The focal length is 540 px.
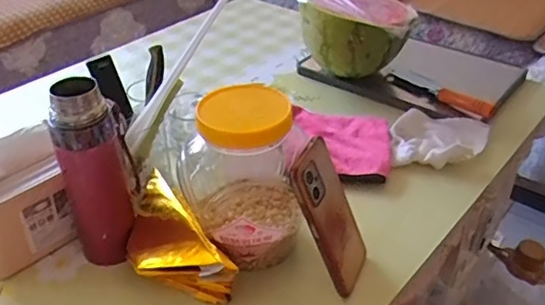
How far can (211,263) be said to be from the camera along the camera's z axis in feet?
1.805

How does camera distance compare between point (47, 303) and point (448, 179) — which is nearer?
point (47, 303)

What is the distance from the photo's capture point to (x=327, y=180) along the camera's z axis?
1.777 ft

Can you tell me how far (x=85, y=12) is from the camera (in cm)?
151.3

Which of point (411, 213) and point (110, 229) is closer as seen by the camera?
point (110, 229)

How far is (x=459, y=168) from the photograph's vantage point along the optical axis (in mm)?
737

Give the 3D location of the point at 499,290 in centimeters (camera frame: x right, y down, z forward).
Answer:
(41.7, 25.4, 98.5)

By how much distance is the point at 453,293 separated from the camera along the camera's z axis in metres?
0.897

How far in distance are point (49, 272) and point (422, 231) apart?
460mm

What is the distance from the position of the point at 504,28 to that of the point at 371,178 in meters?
1.751

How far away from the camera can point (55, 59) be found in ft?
4.834

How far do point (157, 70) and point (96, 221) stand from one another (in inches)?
8.51

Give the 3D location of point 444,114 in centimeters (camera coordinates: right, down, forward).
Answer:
(26.3, -5.9, 82.3)

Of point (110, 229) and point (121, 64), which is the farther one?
point (121, 64)

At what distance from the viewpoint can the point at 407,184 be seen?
708mm

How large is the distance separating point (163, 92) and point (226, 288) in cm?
25.5

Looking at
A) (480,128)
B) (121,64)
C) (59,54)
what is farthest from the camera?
(59,54)

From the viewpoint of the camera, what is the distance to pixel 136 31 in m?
1.619

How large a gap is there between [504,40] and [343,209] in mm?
836

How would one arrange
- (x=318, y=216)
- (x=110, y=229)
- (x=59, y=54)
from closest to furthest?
1. (x=318, y=216)
2. (x=110, y=229)
3. (x=59, y=54)

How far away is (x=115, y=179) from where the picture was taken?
584 millimetres

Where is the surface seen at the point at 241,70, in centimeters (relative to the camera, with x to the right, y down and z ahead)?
(-5.7, -15.3, 99.4)

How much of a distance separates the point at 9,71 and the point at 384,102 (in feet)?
3.251
